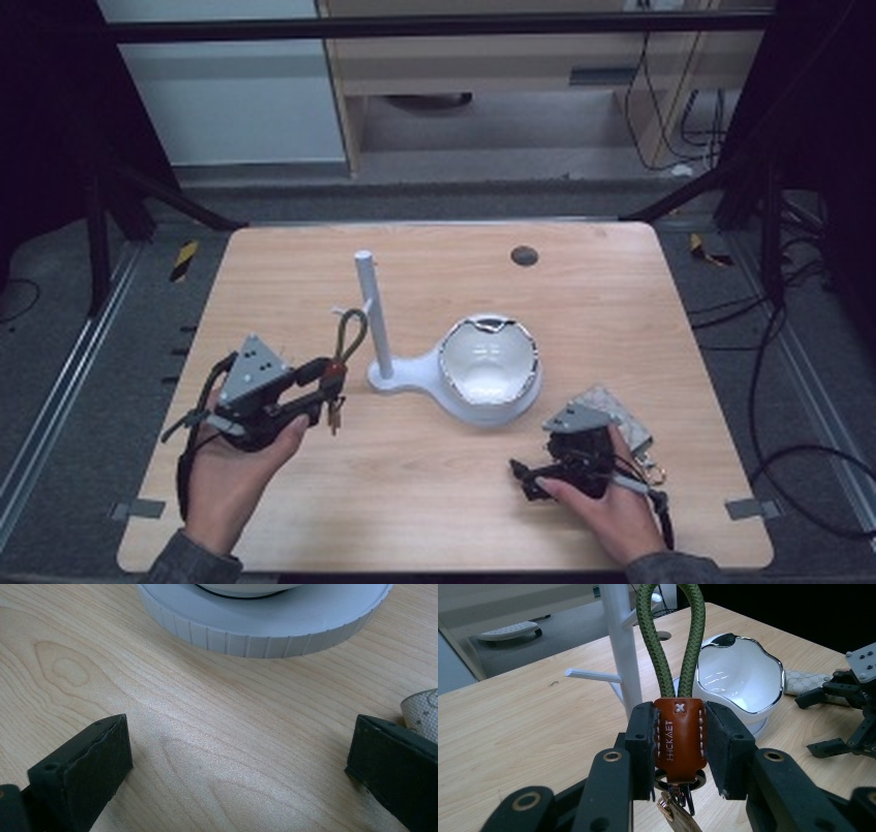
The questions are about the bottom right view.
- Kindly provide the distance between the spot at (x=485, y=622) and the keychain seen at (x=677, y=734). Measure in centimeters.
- 142.1 cm
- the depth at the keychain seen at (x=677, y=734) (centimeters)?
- 9.3 cm
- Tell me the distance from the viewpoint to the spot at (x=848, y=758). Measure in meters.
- 0.297 m
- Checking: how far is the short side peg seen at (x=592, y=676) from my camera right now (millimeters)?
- 187 mm
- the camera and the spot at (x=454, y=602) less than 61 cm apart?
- no
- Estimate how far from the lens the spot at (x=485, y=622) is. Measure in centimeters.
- 112.2 cm
